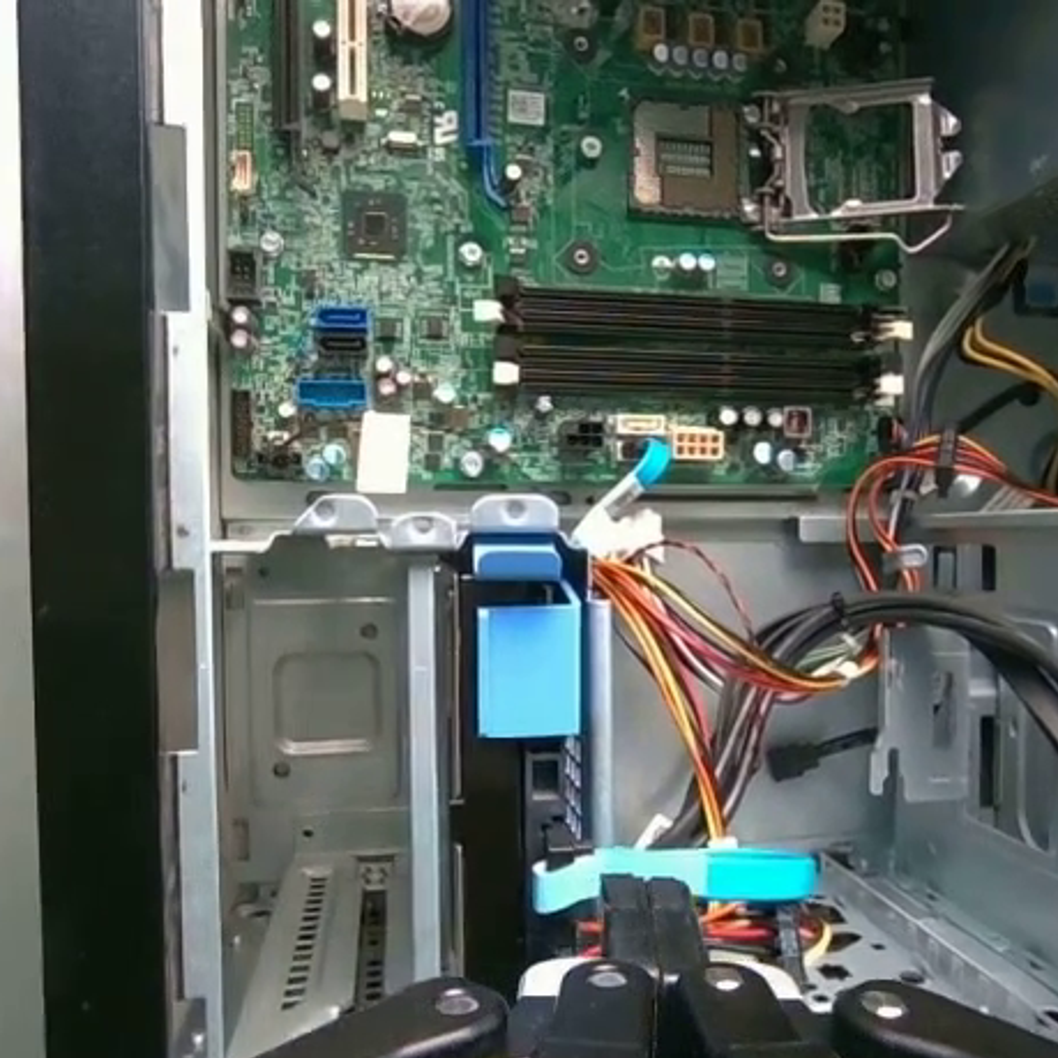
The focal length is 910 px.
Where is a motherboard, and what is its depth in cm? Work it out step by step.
Position in the image: (508, 266)
Edge pixels: (224, 246), (895, 246)
Size in pixels = 895 - 224 = 671 px
Real size: about 24.4 cm
Distance from the camera = focal length * real size / size in pixels = 910 * 24.4 / 671 = 33.1 cm
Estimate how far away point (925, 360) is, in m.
0.350
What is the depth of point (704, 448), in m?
0.331
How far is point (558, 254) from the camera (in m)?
0.326
